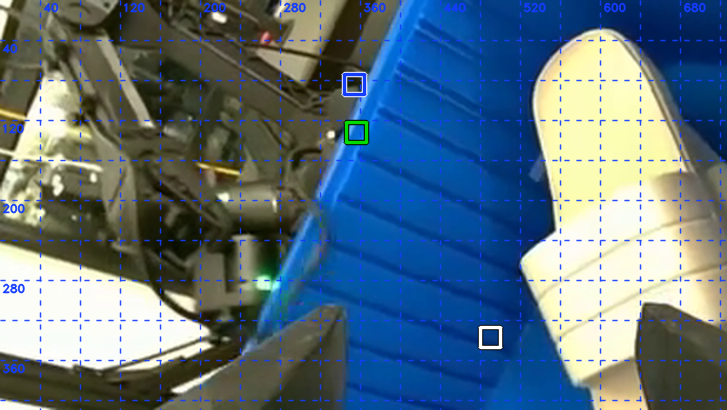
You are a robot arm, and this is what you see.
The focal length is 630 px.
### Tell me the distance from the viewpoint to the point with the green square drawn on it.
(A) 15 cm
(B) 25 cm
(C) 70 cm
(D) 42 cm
D

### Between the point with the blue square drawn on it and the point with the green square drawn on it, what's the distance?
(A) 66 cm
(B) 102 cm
A

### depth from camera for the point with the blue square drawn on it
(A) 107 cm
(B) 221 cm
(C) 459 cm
A

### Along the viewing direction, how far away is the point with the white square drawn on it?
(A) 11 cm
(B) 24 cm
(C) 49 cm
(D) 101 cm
C

